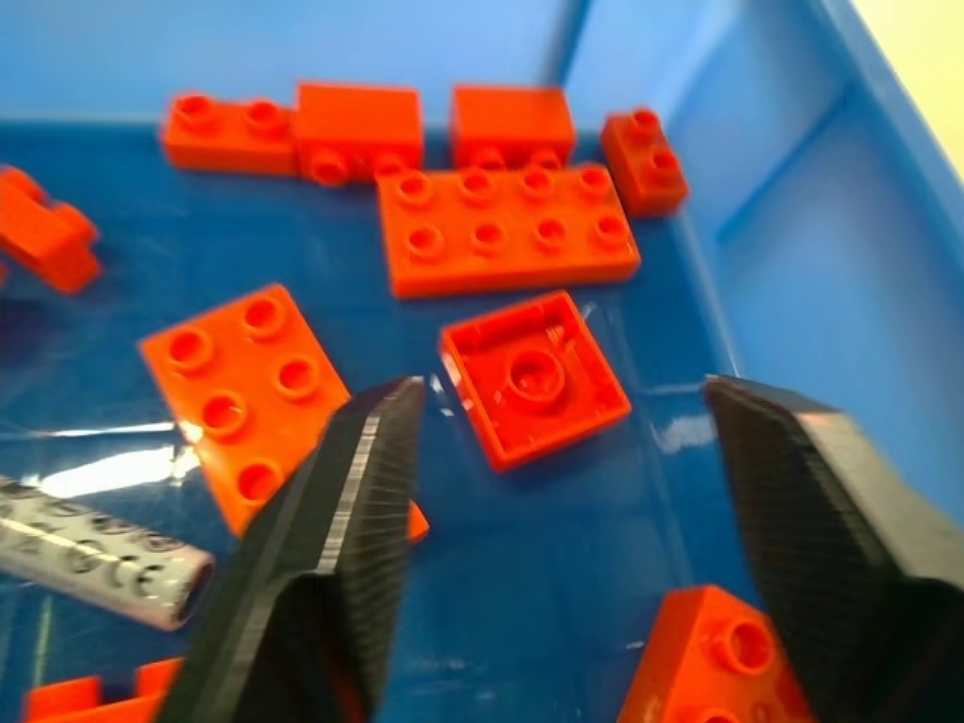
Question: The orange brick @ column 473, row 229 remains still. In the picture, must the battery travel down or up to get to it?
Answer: up

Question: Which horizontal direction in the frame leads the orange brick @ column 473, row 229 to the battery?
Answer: left

